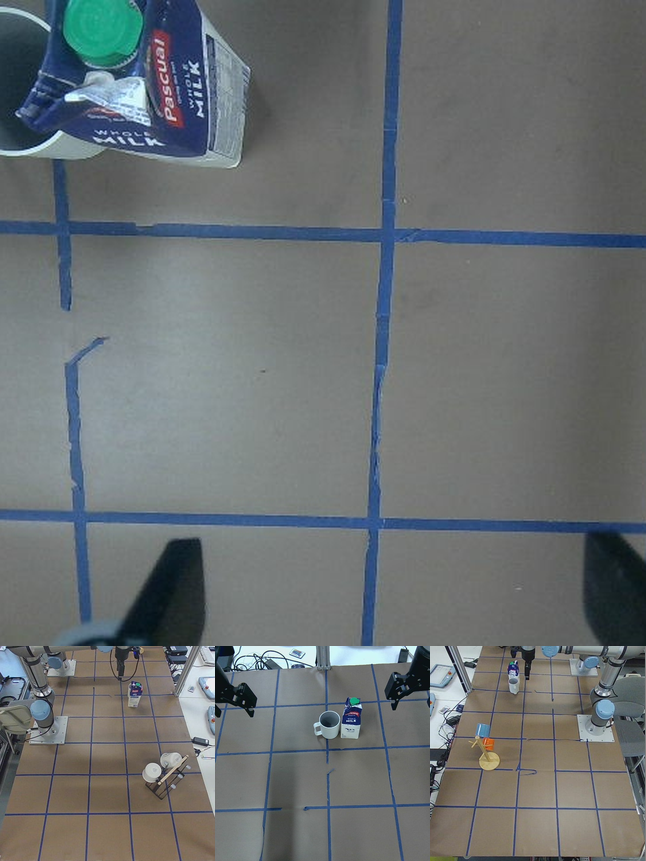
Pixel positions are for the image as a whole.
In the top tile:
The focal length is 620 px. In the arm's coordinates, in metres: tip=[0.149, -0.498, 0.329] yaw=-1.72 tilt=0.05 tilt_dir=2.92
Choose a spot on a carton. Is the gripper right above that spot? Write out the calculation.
Carton: at (154, 88)
Going straight down, the gripper lands at: (361, 336)
Gap right in the picture ≈ -0.094 m
Gap up in the picture ≈ 0.146 m
Picture right, in the arm's axes = (cos(yaw), sin(yaw)) = (cos(-1.72), sin(-1.72)) = (-0.149, -0.989)
Picture up, in the arm's axes = (-sin(yaw), cos(yaw)) = (0.989, -0.149)
Move = gap right × picture right + gap up × picture up = -0.094 × (-0.149, -0.989) + 0.146 × (0.989, -0.149) = (0.158, 0.071) m
Target = tip + move = (0.149, -0.498) + (0.158, 0.071) = (0.307, -0.427) m
Length of the move = √(0.158² + 0.071²) = 0.173 m
Lined up (within 0.02 m)? 0.173 ≥ 0.02, so no
